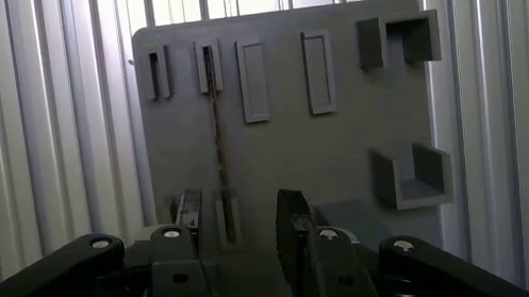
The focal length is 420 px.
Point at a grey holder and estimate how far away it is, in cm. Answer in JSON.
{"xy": [411, 174], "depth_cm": 30.6}
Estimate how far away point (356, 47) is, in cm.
29.9
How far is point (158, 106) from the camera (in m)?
0.30
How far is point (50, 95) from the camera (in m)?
0.31
